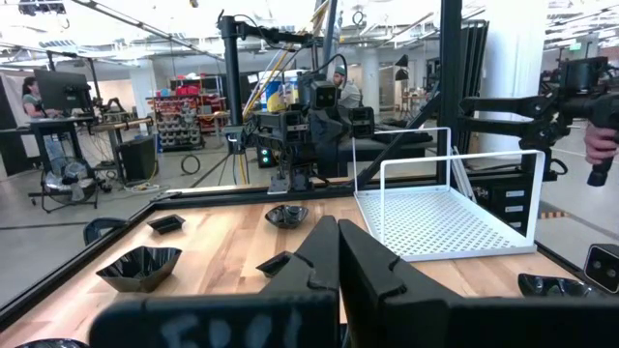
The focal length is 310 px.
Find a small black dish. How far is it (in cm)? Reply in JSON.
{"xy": [286, 216], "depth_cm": 54.7}
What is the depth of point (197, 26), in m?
4.067
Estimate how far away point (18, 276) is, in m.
2.063
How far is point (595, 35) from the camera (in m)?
3.248
